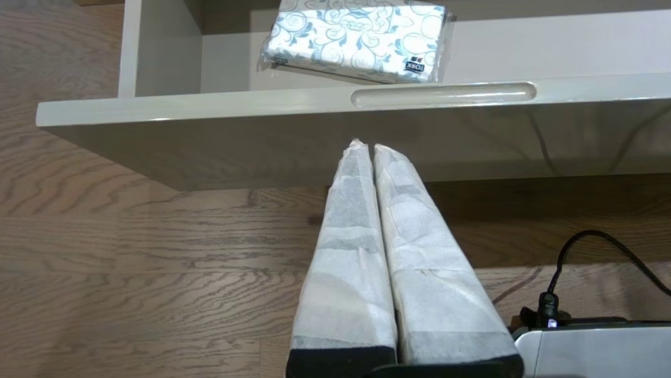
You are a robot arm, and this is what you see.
The actual distance between the spot at pixel (69, 163) and the spot at pixel (429, 28) is close to 32.5 in.
From the camera, the spot at pixel (88, 30) is more distant than the spot at pixel (203, 120) by 27.6 in.
A string stretched from the spot at pixel (159, 230) to the spot at pixel (188, 29) would measure 20.4 in.
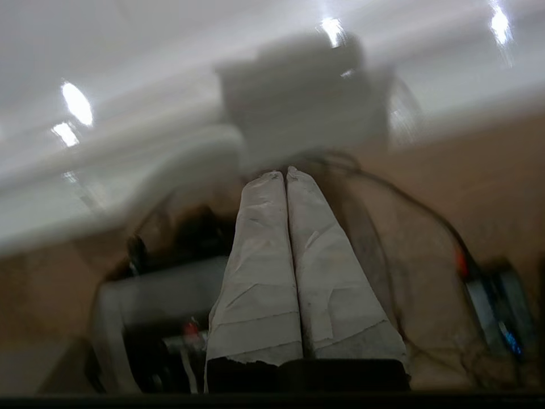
The actual distance between the spot at pixel (163, 228) and the spot at pixel (85, 313) is close to 14.8 in.
From the camera, the spot at pixel (85, 313) is more distant than the spot at pixel (522, 170) by 9.7 in.
A string stretched from the spot at pixel (441, 364) to the spot at pixel (41, 287) would measure 40.9 in.
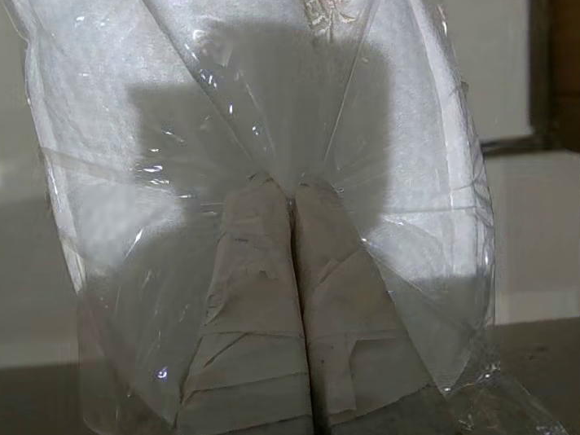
The actual distance between the spot at pixel (564, 103) and the spot at pixel (547, 293) is close to 5.7 in.
From the camera, the spot at pixel (547, 293) is more distant than the spot at pixel (564, 103) by 2.2 in.
A string stretched from the spot at pixel (49, 254) to the spot at pixel (569, 190) would measure 15.9 in.
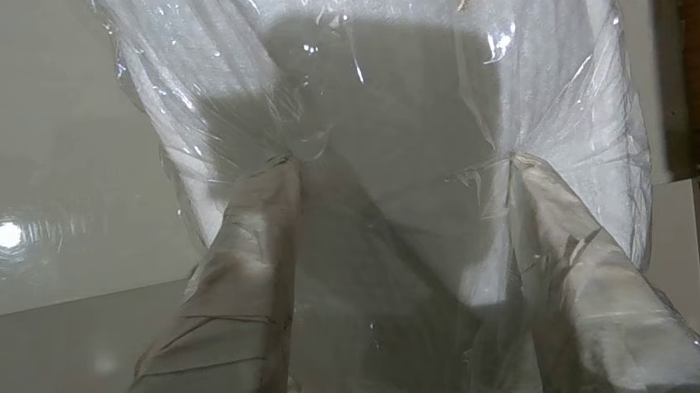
The actual distance between the spot at pixel (40, 168) and the spot at pixel (19, 57) is close to 2.7 in.
A string stretched from the spot at pixel (75, 212) to the spot at pixel (89, 330) would measure 3.4 in.
